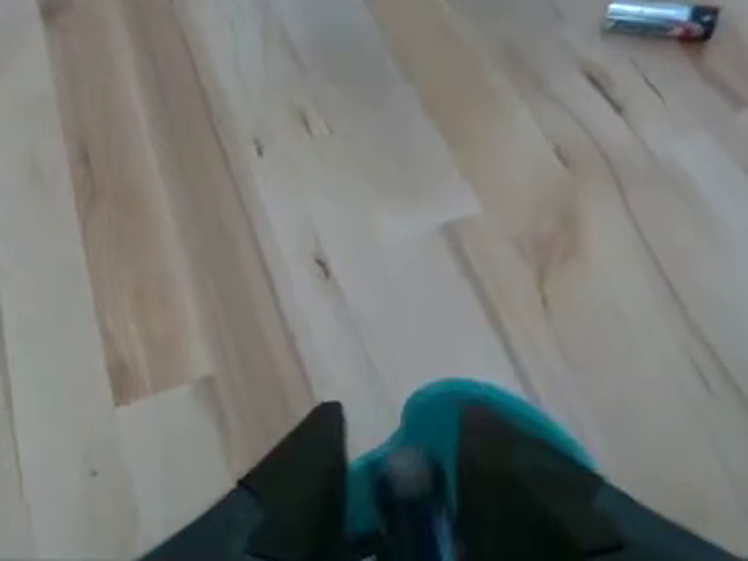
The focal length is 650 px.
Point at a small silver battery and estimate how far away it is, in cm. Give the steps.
Pixel: (682, 23)
Opposite edges: (605, 13), (717, 25)
Size in the image = √((717 − 605)² + (25 − 13)²) = 113 px
Physical size ≈ 5.0 cm
Depth = focal length × physical size ÷ size in the image = 650 × 5.0 ÷ 113 = 28.8 cm
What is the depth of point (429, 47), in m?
0.329
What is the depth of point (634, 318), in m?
0.253
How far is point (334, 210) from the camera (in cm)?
29.5
